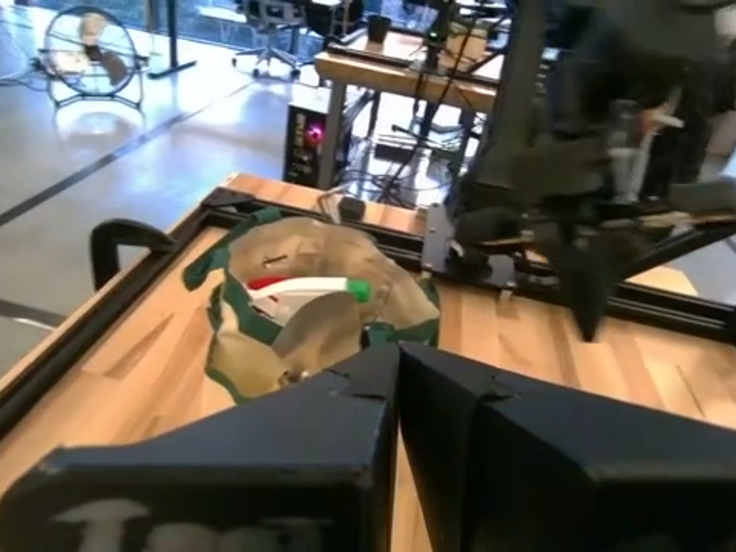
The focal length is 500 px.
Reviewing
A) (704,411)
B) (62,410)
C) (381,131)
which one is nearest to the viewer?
(62,410)

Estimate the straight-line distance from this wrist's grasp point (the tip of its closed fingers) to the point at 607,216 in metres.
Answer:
0.27

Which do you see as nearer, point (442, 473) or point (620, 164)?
point (442, 473)

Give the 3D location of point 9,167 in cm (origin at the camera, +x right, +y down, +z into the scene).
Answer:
(-187.2, -56.6, 251.9)

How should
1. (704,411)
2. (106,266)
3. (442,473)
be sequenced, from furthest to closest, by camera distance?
1. (106,266)
2. (704,411)
3. (442,473)

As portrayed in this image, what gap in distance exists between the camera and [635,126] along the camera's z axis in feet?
1.03

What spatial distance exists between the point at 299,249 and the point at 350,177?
2183 millimetres

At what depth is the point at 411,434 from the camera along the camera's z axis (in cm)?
8.8

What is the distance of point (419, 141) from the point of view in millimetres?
2892

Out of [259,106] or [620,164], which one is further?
[259,106]

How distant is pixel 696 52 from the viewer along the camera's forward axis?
292 millimetres

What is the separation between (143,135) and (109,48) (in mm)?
955

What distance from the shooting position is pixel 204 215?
2.235 feet

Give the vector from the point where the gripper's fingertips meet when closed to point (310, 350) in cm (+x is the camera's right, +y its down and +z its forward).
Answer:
(-4.5, 2.9, 21.6)

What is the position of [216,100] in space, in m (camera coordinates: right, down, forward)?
(-1.222, -1.418, 3.973)

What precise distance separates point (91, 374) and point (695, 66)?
0.51m

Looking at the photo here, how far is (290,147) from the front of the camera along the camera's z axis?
2.50m

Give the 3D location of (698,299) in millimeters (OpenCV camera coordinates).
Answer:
(458, 33, 698)

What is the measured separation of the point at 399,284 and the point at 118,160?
113.29 inches

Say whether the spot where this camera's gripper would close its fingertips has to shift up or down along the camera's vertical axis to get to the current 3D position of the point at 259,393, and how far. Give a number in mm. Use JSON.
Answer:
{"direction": "down", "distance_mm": 56}

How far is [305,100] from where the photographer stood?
2.58 meters

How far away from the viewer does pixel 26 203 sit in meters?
2.26

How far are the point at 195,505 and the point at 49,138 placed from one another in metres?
3.54

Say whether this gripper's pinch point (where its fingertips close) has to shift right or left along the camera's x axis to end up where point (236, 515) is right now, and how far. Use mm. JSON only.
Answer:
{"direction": "left", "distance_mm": 16}

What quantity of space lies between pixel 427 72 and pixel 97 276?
150.2cm

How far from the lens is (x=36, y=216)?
2188 mm

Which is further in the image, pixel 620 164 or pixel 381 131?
pixel 381 131
